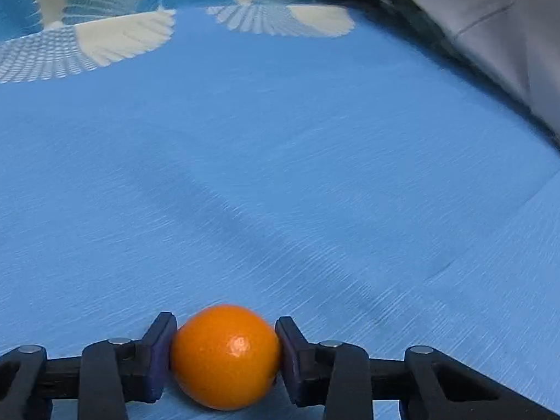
Can you estimate how wide the orange fruit at (225, 354) actually is?
(A) 0.8 centimeters (B) 1.7 centimeters (C) 3.3 centimeters
Answer:
C
Of the orange fruit at (225, 354) and the blue cloth, which is a longer way from the camera?
(A) the blue cloth (B) the orange fruit
Answer:
A
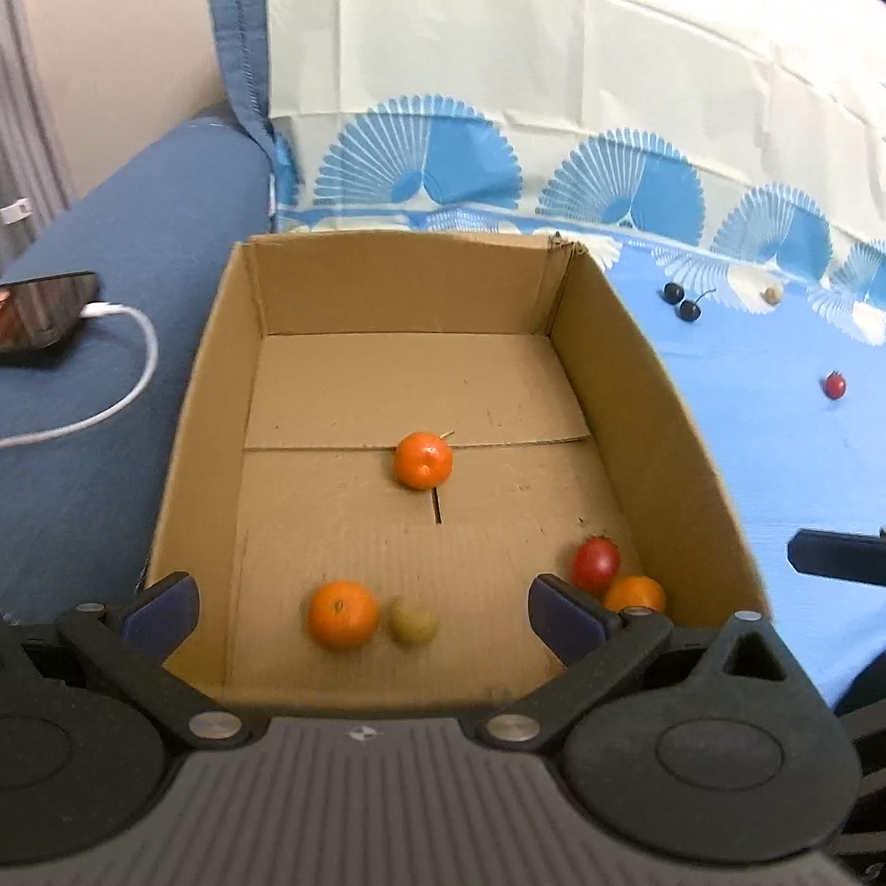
Of the cardboard box and the orange fruit at (345, 613), which is a longer way from the camera?
(A) the cardboard box (B) the orange fruit
Answer:
A
